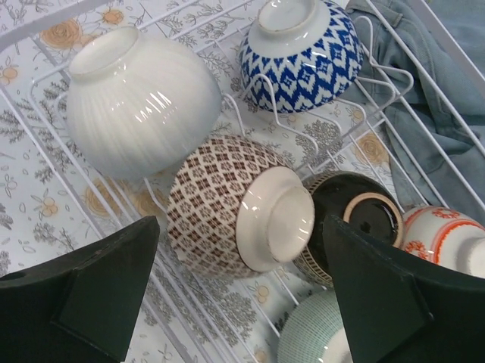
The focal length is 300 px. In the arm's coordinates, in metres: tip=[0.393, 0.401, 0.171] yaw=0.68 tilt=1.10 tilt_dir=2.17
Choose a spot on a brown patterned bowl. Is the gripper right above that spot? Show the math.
Brown patterned bowl: pixel (241, 211)
Where the gripper would land: (232, 228)
Offset right in the image: about 0.005 m
Offset up in the image: about 0.010 m
Image right, in the arm's axes = (cos(yaw), sin(yaw)) = (cos(0.68), sin(0.68)) = (0.778, 0.629)
Image up, in the arm's axes = (-sin(yaw), cos(yaw)) = (-0.629, 0.778)
Move = offset right * image right + offset up * image up = 0.005 * (0.778, 0.629) + 0.010 * (-0.629, 0.778) = (-0.002, 0.011) m
Target = tip + move = (0.393, 0.401) + (-0.002, 0.011) = (0.391, 0.412) m
Length of the move = sqrt((-0.002)^2 + 0.011^2) = 0.011 m
Lined up (within 0.02 m)? 0.011 < 0.02, so yes
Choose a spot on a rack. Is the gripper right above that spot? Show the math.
Rack: pixel (220, 351)
Where the gripper would land: (232, 228)
Offset right in the image: about 0.003 m
Offset up in the image: about -0.105 m
Image right, in the arm's axes = (cos(yaw), sin(yaw)) = (cos(0.68), sin(0.68)) = (0.778, 0.629)
Image up, in the arm's axes = (-sin(yaw), cos(yaw)) = (-0.629, 0.778)
Move = offset right * image right + offset up * image up = 0.003 * (0.778, 0.629) + (-0.105) * (-0.629, 0.778) = (0.068, -0.080) m
Target = tip + move = (0.393, 0.401) + (0.068, -0.080) = (0.461, 0.321) m
Length of the move = sqrt(0.068^2 + (-0.080)^2) = 0.105 m
Lined up (within 0.02 m)? 0.105 >= 0.02, so no
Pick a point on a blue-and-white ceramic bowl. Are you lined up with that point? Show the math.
Blue-and-white ceramic bowl: pixel (301, 43)
Where the gripper would land: (232, 228)
Offset right in the image: about 0.054 m
Offset up in the image: about 0.144 m
Image right, in the arm's axes = (cos(yaw), sin(yaw)) = (cos(0.68), sin(0.68)) = (0.778, 0.629)
Image up, in the arm's axes = (-sin(yaw), cos(yaw)) = (-0.629, 0.778)
Move = offset right * image right + offset up * image up = 0.054 * (0.778, 0.629) + 0.144 * (-0.629, 0.778) = (-0.049, 0.146) m
Target = tip + move = (0.393, 0.401) + (-0.049, 0.146) = (0.344, 0.547) m
Length of the move = sqrt((-0.049)^2 + 0.146^2) = 0.154 m
Lined up (within 0.02 m)? 0.154 >= 0.02, so no
